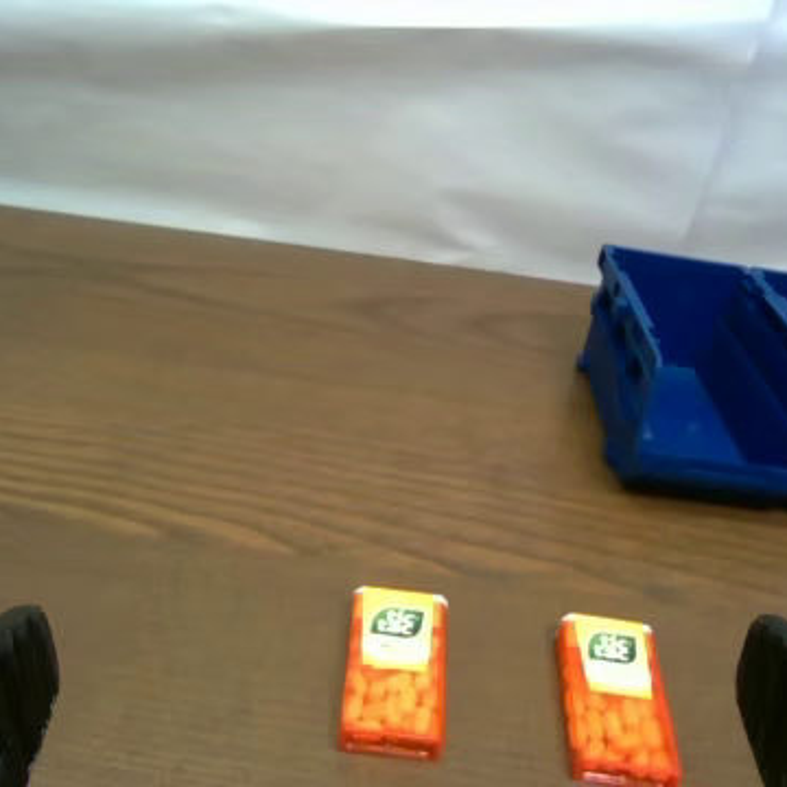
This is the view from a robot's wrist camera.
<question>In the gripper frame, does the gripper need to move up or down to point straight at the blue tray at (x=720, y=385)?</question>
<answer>Down.</answer>
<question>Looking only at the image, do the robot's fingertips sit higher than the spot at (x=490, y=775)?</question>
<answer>Yes.</answer>
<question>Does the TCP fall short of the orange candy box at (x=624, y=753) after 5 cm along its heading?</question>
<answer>Yes.</answer>
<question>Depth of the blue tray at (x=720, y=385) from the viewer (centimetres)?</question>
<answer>45.9 cm.</answer>
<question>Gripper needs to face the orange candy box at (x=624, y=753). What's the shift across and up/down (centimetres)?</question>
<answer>Right: 7.9 cm, down: 15.1 cm.</answer>
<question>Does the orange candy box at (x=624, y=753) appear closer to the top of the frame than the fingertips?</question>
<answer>No.</answer>
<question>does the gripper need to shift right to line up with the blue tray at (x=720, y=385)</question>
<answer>Yes.</answer>
